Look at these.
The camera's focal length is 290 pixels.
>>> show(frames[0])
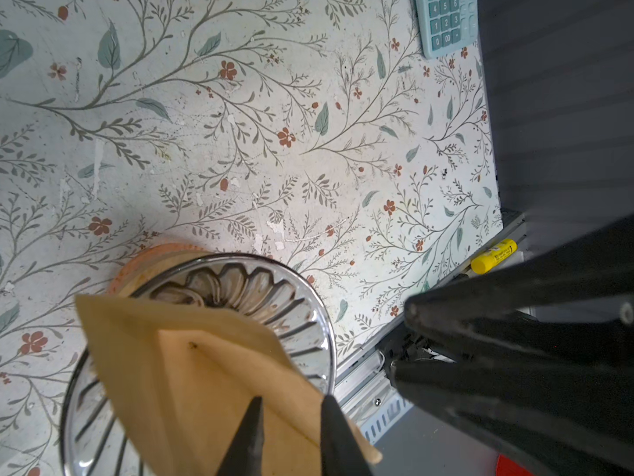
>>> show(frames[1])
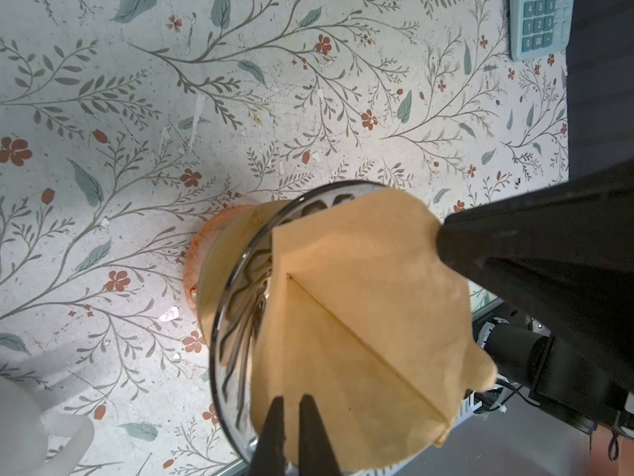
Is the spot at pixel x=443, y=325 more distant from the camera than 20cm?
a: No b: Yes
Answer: a
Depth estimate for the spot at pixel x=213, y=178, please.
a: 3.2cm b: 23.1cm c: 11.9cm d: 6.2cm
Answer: b
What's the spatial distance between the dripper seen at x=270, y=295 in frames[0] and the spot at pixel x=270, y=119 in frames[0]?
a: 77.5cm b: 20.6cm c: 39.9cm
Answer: b
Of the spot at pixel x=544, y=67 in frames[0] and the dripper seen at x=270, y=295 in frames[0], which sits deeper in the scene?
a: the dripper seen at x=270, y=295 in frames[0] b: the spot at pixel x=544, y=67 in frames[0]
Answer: b
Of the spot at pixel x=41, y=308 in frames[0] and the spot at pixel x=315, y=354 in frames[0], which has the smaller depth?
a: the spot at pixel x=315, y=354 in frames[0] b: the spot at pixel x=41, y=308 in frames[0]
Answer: a
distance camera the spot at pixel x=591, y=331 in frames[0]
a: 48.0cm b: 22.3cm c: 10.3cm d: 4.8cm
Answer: c
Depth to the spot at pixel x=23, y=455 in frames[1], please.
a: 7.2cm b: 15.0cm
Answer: b
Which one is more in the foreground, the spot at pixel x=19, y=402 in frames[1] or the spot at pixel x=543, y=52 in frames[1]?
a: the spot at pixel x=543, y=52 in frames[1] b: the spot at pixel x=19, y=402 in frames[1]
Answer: b
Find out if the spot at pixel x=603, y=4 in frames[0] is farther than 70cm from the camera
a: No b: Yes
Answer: a
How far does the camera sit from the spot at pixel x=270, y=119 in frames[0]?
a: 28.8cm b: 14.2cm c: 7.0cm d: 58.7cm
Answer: a
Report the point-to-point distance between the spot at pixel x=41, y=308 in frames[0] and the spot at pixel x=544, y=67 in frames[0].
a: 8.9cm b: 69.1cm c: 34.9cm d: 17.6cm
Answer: b
